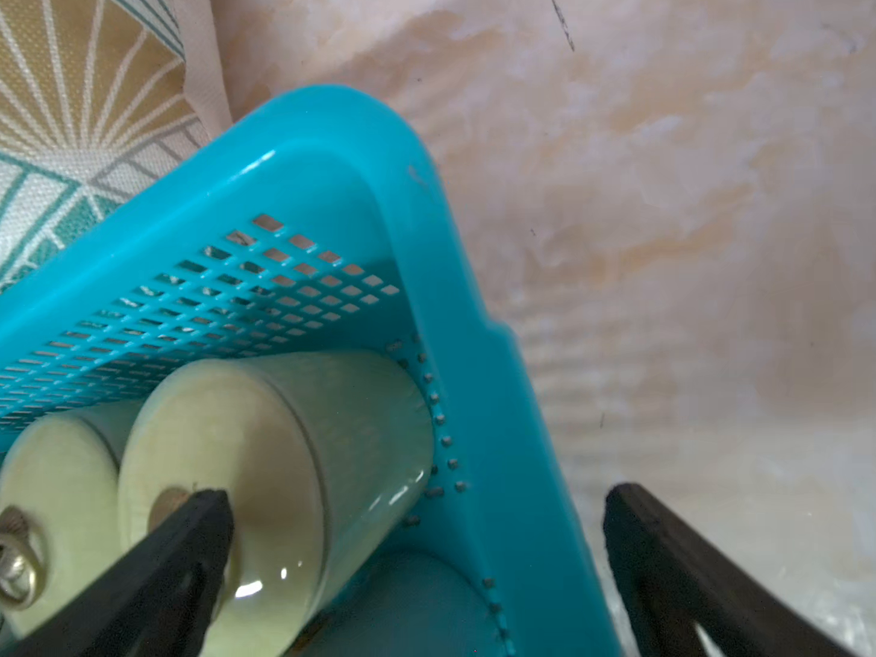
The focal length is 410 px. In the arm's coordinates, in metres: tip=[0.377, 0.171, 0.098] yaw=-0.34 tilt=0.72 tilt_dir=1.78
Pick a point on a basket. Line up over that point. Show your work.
Basket: pixel (290, 246)
Where the gripper would land: (495, 444)
Offset right in the picture ≈ -0.045 m
Offset up in the picture ≈ 0.067 m
Picture right, in the arm's axes = (cos(yaw), sin(yaw)) = (cos(-0.34), sin(-0.34)) = (0.943, -0.333)
Picture up, in the arm's axes = (-sin(yaw), cos(yaw)) = (0.333, 0.943)
Move = offset right × picture right + offset up × picture up = -0.045 × (0.943, -0.333) + 0.067 × (0.333, 0.943) = (-0.020, 0.078) m
Target = tip + move = (0.377, 0.171) + (-0.020, 0.078) = (0.357, 0.249) m
Length of the move = √((-0.020)² + 0.078²) = 0.081 m
Lined up before the move (within 0.02 m)? 0.081 ≥ 0.02, so no
